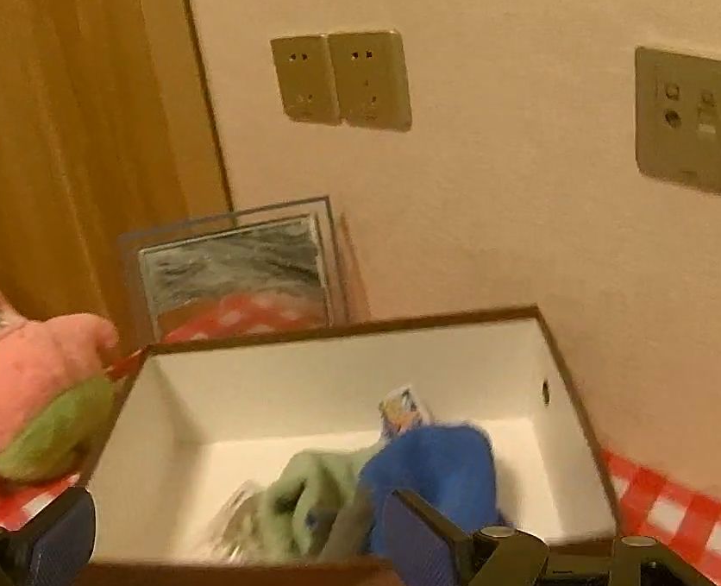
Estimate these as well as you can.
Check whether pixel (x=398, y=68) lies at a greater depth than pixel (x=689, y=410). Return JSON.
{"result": true}

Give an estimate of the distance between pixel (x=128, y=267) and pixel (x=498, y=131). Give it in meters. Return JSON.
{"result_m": 0.381}

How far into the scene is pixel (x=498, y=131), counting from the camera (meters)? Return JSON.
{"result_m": 0.500}

